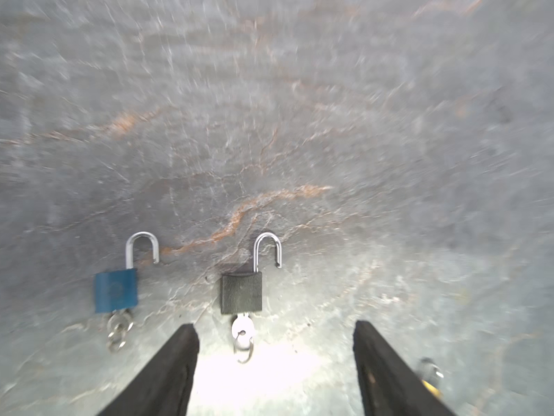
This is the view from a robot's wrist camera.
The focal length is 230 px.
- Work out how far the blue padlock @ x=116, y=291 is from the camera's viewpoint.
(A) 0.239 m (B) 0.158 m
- B
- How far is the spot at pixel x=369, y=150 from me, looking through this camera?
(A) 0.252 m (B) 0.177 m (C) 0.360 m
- A
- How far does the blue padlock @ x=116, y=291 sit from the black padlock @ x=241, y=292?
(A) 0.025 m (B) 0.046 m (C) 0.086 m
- C
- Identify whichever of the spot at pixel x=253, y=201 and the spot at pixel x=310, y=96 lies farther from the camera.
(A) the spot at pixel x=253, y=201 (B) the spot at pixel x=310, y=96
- B
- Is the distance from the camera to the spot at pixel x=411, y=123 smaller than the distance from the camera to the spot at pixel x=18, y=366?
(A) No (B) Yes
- A
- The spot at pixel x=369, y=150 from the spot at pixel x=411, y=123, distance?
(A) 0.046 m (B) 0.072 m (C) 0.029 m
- B
